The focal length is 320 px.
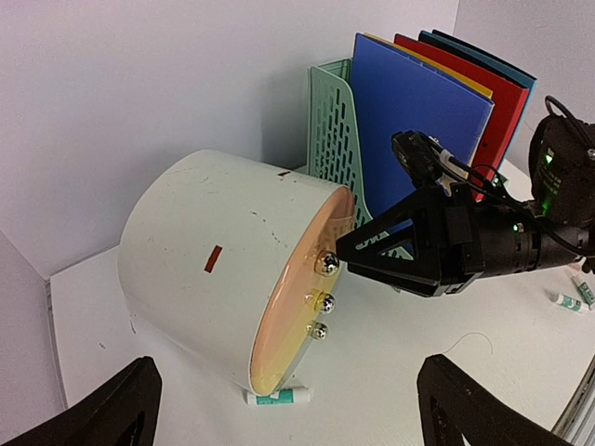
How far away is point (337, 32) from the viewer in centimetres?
54.4

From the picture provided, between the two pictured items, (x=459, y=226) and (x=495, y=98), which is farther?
(x=495, y=98)

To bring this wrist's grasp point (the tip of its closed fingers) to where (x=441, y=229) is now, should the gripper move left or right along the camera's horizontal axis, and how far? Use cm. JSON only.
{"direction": "right", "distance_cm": 10.1}

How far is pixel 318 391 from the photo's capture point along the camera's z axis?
14.93 inches

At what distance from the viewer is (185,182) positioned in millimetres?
290

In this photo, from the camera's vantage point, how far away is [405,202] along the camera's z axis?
211 mm

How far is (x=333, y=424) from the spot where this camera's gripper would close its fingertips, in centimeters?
33.8

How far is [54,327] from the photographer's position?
0.438 m

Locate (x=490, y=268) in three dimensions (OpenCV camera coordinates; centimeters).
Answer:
(14.7, 3.7, 19.6)

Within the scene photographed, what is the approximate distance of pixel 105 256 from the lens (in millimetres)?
540

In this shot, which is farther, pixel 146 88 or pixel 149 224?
pixel 146 88

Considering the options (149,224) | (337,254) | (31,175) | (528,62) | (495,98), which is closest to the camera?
(337,254)

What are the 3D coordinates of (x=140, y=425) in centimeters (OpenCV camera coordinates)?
(-4.7, 6.5, 7.7)

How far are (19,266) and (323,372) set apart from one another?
55.5 cm

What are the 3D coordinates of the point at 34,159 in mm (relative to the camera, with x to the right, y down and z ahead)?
(-401, -92, 383)

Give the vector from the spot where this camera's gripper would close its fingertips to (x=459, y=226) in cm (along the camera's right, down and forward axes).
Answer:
(11.1, -4.7, 9.1)

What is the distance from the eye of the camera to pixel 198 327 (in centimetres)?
24.3

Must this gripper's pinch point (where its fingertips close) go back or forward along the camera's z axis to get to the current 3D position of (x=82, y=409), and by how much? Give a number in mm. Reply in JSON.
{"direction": "back", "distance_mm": 36}

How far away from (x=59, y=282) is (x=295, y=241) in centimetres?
53.1

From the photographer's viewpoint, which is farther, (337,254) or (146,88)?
(146,88)

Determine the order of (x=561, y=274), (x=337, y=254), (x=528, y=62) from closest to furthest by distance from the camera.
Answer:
(x=337, y=254), (x=561, y=274), (x=528, y=62)

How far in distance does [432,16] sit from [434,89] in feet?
1.708

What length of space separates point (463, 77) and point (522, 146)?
58.7 centimetres

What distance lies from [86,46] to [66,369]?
49.3cm

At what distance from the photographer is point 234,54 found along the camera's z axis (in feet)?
1.556

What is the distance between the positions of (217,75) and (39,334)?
54.0cm

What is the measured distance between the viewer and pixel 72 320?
446 mm
